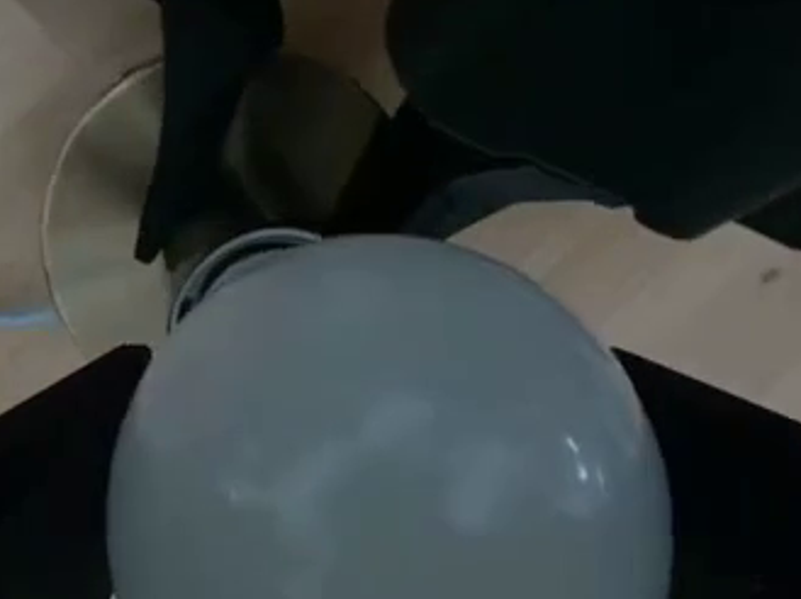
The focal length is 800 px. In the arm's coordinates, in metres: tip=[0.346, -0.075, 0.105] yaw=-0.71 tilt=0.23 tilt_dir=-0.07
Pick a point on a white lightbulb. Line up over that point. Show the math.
White lightbulb: at (393, 454)
Spot straight below the gripper: (363, 374)
Offset right in the image ≈ -0.007 m, after correcting for the viewing angle (in raw pixels, the point is right of the landing spot)
Offset up in the image ≈ 0.007 m, after correcting for the viewing angle (in raw pixels, the point is below the landing spot)
Image right, in the arm's axes = (cos(yaw), sin(yaw)) = (cos(-0.71), sin(-0.71)) = (0.758, -0.652)
Image up, in the arm's axes = (-sin(yaw), cos(yaw)) = (0.652, 0.758)
Move = offset right · image right + offset up · image up = -0.007 · (0.758, -0.652) + 0.007 · (0.652, 0.758) = (-0.001, 0.010) m
Goal = tip + move = (0.346, -0.075) + (-0.001, 0.010) = (0.345, -0.065) m
Distance to move = √((-0.001)² + 0.010²) = 0.010 m
Lined up to begin with (within 0.02 m)? 0.010 < 0.02, so yes
